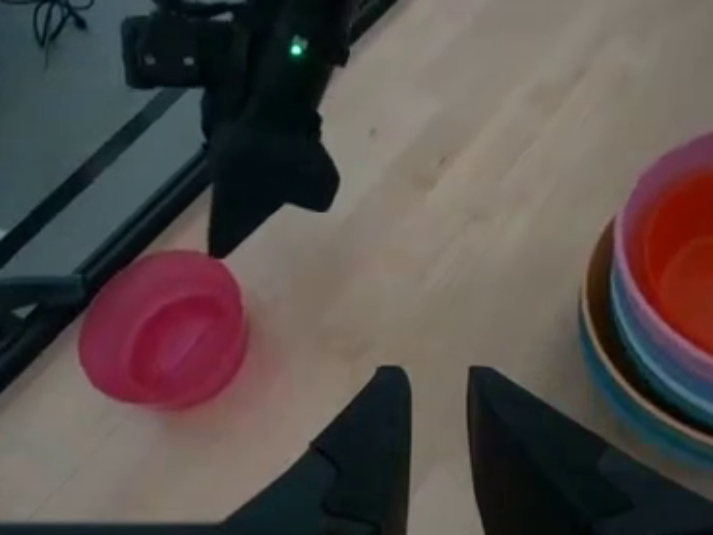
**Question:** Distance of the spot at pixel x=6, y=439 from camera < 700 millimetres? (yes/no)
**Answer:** Yes

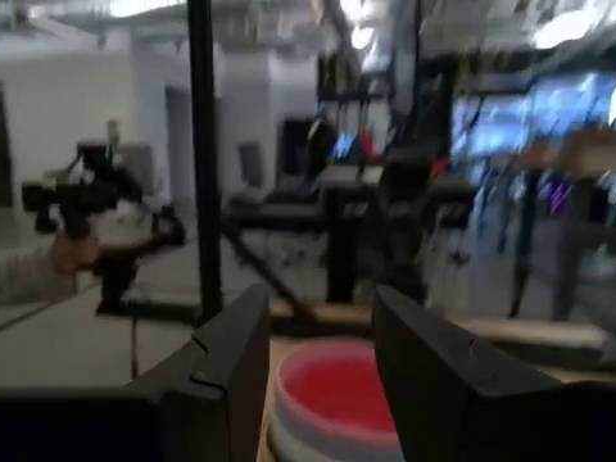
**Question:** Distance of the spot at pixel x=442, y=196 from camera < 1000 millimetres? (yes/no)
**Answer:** Yes

